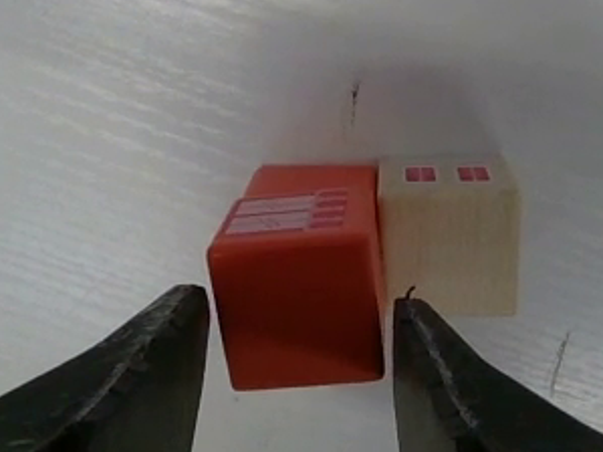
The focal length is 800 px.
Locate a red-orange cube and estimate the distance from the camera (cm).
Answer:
(297, 275), 14.1 cm

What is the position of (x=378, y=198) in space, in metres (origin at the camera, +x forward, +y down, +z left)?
(0.168, -0.006, -0.016)

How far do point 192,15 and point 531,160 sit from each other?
0.088 metres

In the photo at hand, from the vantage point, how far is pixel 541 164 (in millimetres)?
190

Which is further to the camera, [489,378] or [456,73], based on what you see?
[456,73]

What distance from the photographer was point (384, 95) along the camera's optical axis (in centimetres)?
18.8

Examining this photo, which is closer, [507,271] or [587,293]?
[507,271]

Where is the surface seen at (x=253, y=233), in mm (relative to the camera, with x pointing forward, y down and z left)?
(144, 1, 9)

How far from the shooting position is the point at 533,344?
0.207 meters

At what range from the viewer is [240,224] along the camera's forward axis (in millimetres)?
149

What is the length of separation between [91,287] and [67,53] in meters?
0.062

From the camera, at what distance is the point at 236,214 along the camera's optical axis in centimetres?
15.5

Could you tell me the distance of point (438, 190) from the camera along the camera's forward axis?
16.6 cm

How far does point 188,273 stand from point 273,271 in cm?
7.3

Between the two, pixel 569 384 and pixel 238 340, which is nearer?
pixel 238 340

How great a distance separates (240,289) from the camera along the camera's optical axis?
0.142 metres

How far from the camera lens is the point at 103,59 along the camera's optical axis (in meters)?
0.192
